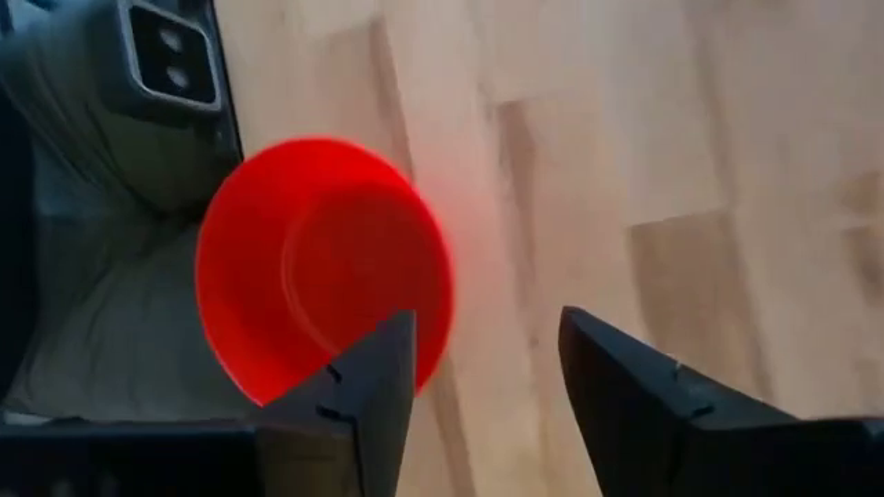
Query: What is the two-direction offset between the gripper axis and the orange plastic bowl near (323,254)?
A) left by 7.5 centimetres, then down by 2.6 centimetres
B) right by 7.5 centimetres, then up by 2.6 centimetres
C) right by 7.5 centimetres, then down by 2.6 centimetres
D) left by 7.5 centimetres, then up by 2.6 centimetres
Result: A)
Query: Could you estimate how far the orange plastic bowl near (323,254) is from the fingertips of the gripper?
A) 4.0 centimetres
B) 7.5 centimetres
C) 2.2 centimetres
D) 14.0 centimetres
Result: D)
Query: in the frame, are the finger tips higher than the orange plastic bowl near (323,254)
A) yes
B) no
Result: B)
